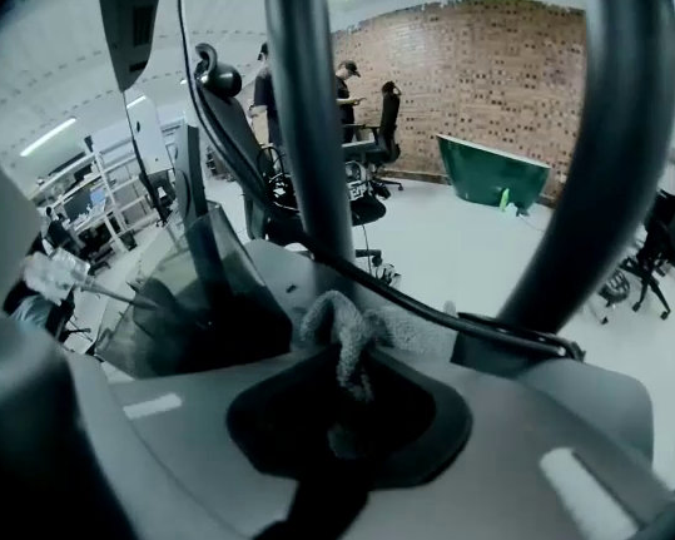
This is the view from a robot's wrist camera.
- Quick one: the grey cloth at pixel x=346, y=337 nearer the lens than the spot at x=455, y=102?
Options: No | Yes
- Yes
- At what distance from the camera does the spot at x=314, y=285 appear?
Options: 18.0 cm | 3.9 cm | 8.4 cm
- 18.0 cm
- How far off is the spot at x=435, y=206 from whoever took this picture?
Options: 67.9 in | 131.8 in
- 67.9 in
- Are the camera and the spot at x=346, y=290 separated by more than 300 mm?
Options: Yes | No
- No
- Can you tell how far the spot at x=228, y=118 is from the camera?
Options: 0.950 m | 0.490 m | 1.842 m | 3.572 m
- 0.490 m
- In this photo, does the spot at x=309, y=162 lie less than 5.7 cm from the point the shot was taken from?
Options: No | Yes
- No
